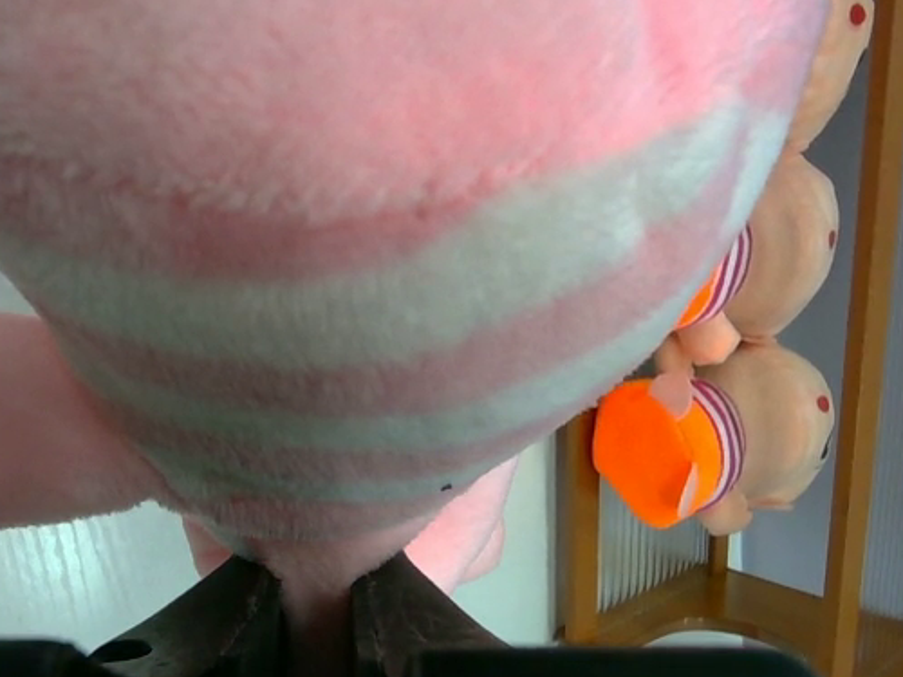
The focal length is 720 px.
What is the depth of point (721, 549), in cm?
56.3
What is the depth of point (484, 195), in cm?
6.3
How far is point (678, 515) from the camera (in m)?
0.390
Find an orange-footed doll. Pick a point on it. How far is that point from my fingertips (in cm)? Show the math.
Where the fingertips would meet: pixel (327, 512), depth ≈ 14.9 cm
Orange-footed doll: pixel (723, 443), depth ≈ 39.2 cm
Forward = object depth − fingertip depth = 39.2 − 14.9 = 24.3 cm
Right of the fingertips ≈ 21.0 cm
Down from the fingertips ≈ -0.7 cm
Distance = √(forward² + right² + down²) = √(24.3² + 21.0² + (-0.7)²) = 32.1 cm
